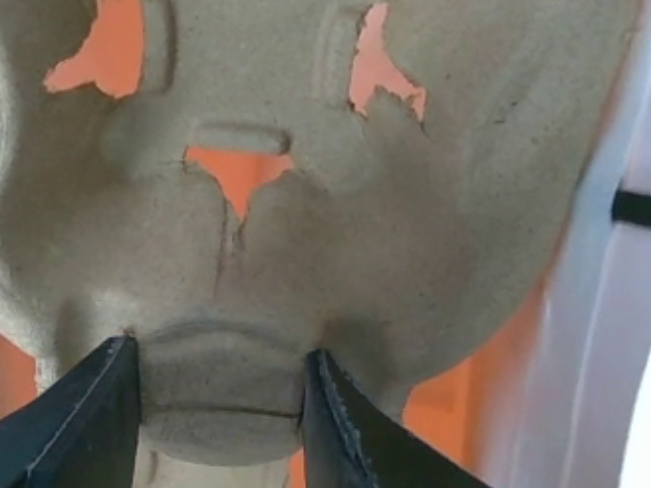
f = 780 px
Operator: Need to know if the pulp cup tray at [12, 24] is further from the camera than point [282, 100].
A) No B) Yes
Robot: A
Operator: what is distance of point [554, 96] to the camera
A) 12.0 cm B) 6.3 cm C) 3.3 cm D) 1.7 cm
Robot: A
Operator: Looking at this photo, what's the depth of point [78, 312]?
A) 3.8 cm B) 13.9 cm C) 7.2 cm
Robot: B
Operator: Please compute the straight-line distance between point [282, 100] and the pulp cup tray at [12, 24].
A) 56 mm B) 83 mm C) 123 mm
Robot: A
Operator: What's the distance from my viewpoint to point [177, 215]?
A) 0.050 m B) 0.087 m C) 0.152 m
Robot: C
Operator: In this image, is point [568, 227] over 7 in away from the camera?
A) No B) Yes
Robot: A
